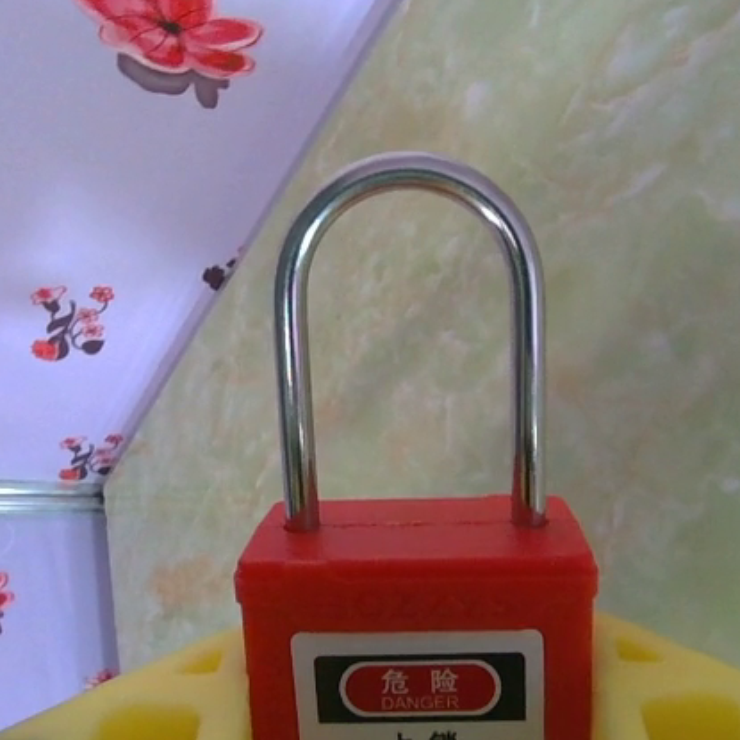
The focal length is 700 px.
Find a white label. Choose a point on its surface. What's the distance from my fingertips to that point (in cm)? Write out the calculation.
Where the fingertips would meet: pixel (417, 667), depth ≈ 9.3 cm
White label: pixel (437, 719), depth ≈ 6.8 cm
Ahead = object depth - fingertip depth = 6.8 - 9.3 = -2.5 cm
Right of the fingertips ≈ 0.2 cm
Down from the fingertips ≈ -0.5 cm
Total distance = √(ahead² + right² + down²) = √((-2.5)² + 0.2² + (-0.5)²) = 2.6 cm
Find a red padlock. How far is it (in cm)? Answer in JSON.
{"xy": [418, 630], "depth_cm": 7.1}
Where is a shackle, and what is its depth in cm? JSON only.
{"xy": [386, 172], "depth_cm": 7.5}
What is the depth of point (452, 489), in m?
0.358
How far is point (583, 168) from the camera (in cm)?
31.3
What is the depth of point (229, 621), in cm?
53.1
